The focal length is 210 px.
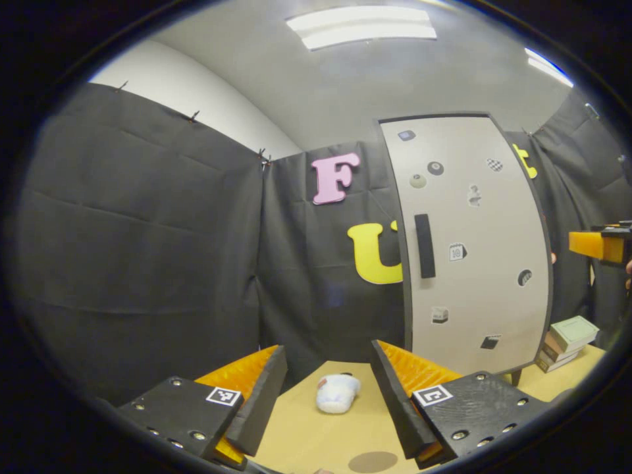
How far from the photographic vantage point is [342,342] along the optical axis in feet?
3.046

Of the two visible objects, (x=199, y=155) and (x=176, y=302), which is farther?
(x=199, y=155)

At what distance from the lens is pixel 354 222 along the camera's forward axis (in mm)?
1062

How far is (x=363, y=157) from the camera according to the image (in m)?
1.167

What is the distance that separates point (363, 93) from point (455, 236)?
7.841 feet

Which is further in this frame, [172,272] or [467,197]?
[172,272]

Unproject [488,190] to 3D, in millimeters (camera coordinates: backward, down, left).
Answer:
(-364, -129, -409)

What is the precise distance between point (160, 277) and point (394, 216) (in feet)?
3.631

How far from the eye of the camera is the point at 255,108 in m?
2.037

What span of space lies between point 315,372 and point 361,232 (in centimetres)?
81.2

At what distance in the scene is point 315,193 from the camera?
1.207 meters

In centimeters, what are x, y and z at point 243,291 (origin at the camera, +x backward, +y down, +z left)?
(-107.2, 33.5, 39.8)

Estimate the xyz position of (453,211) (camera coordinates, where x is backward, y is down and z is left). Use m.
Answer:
(-0.401, -0.067, -0.310)

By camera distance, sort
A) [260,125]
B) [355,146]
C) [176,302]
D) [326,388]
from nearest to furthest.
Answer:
[326,388], [176,302], [355,146], [260,125]

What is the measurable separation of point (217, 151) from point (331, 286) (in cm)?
111.1

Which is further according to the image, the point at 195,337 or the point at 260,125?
the point at 260,125

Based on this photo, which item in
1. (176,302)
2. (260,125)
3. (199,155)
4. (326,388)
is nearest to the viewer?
(326,388)

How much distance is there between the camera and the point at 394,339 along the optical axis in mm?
818

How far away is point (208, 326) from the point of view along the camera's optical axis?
805mm

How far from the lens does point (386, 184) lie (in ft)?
3.456

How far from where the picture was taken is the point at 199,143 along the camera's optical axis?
3.169 feet

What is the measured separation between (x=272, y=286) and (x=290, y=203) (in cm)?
56.2

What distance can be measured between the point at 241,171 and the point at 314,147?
2178 millimetres
